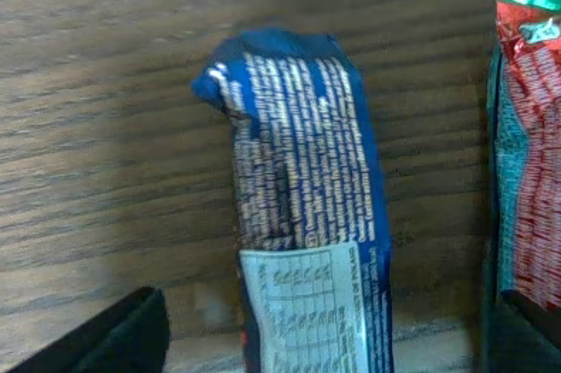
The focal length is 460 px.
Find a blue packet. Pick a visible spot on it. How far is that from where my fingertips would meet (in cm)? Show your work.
Where the fingertips would meet: at (321, 314), depth ≈ 9.5 cm
Blue packet: at (280, 78), depth ≈ 8.5 cm
Forward = object depth − fingertip depth = 8.5 − 9.5 = -1.0 cm
Right of the fingertips ≈ -0.7 cm
Down from the fingertips ≈ -4.7 cm
Total distance = √(forward² + right² + down²) = √((-1.0)² + (-0.7)² + (-4.7)²) = 4.9 cm
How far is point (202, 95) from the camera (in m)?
0.086
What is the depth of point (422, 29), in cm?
10.9
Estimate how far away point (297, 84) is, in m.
0.085
